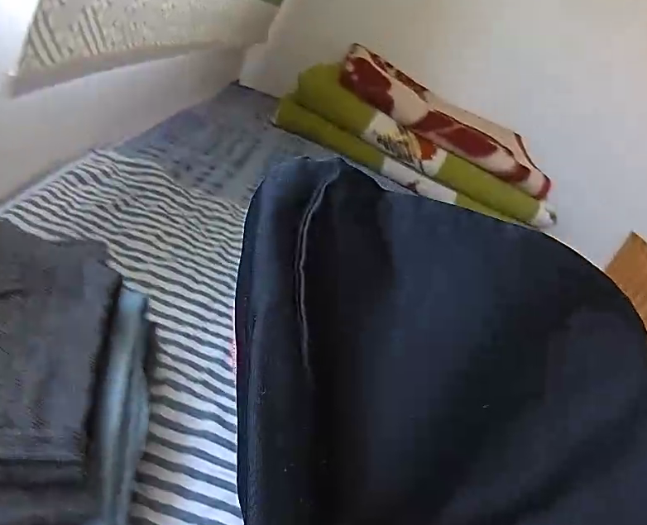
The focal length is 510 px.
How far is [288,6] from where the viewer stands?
169.8cm

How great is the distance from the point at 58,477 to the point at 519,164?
1530 mm

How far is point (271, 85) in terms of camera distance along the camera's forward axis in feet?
6.039

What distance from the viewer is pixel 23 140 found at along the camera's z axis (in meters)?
0.534

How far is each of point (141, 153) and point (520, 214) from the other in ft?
3.733

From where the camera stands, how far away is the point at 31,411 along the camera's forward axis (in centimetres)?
26.0

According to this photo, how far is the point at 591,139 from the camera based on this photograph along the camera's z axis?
1.850 metres

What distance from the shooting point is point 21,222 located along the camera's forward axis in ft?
1.871

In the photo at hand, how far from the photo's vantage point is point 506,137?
1731 mm

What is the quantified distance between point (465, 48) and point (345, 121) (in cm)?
66.5

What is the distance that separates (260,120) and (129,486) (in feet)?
4.354

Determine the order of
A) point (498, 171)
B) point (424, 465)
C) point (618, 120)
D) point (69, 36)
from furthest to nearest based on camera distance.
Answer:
point (618, 120) → point (498, 171) → point (69, 36) → point (424, 465)

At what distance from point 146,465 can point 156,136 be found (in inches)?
33.00

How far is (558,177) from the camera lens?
192.8cm

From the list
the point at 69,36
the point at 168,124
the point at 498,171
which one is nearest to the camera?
the point at 69,36

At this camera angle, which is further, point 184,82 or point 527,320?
point 184,82

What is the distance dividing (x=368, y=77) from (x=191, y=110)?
1.639ft

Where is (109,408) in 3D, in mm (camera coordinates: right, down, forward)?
(-147, 95, 317)

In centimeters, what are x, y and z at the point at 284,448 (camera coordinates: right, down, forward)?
(-0.8, 3.8, 10.0)

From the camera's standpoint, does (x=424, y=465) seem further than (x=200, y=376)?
No

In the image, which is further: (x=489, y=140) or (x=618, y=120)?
(x=618, y=120)

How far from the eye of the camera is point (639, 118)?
70.50 inches

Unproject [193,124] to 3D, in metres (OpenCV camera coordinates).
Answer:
(-0.314, -0.357, 1.225)
